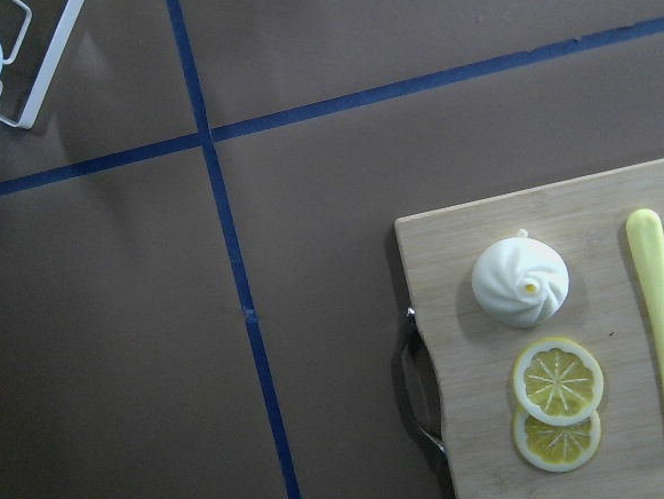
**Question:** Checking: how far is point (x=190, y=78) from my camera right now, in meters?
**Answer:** 0.39 meters

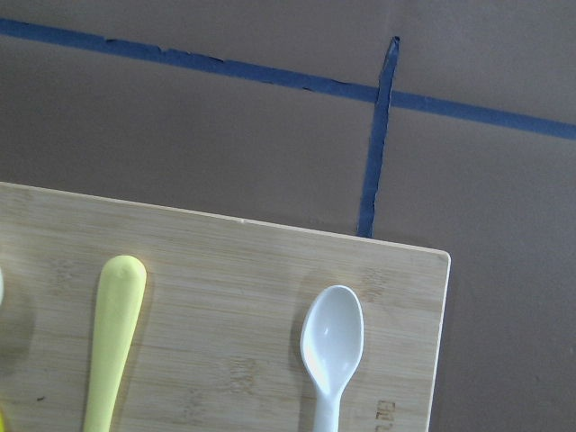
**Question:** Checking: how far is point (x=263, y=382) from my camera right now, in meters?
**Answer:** 0.23 meters

